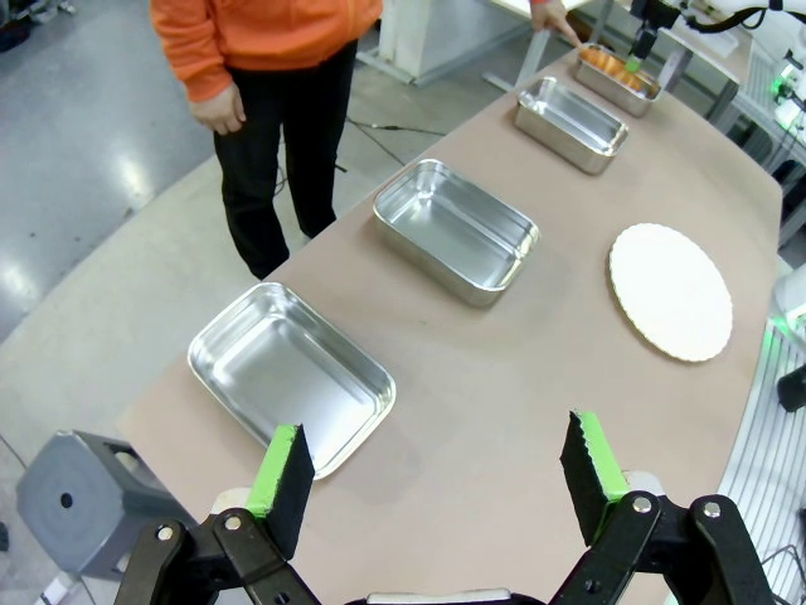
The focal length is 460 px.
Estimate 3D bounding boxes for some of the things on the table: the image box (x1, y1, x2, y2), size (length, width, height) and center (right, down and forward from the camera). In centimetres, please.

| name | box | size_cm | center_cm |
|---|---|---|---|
| silver metal tray | [189, 284, 395, 479] | [18.8, 12.8, 4.5] | [-11.3, 7.5, 44.1] |
| silver metal tray | [374, 159, 539, 306] | [18.6, 13.9, 5.2] | [5.8, -8.6, 54.9] |

